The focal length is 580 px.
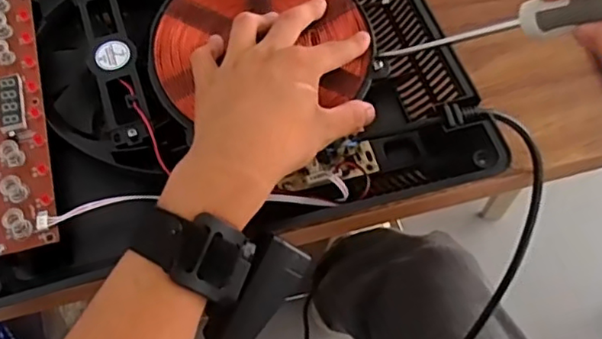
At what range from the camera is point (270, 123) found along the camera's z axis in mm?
313

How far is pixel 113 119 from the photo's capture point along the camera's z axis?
387 mm

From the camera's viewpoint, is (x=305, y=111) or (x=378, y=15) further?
(x=378, y=15)

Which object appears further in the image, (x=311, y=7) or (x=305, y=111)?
(x=311, y=7)

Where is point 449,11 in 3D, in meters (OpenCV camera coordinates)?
(0.122, -0.135, 0.506)

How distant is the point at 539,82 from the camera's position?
1.535ft

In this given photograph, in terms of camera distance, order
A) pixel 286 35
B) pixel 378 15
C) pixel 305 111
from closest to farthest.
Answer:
pixel 305 111, pixel 286 35, pixel 378 15

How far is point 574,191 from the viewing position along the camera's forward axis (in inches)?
45.74

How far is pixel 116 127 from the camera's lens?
38.4 centimetres

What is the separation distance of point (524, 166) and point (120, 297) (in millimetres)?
302

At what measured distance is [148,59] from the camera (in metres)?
0.406

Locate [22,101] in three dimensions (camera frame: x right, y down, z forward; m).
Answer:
(-0.194, -0.047, 0.380)

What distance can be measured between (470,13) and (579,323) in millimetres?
903

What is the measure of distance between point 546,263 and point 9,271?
108.0cm

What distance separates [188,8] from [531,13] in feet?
0.748

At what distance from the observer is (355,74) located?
409 millimetres

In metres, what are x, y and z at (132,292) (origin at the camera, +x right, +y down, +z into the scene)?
(-0.078, 0.056, 0.264)

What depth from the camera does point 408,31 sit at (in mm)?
443

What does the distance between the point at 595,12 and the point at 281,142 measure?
0.547 ft

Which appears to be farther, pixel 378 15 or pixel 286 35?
pixel 378 15

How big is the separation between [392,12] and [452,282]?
281 millimetres

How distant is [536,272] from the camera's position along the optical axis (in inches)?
48.32

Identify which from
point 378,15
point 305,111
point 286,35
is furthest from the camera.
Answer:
point 378,15
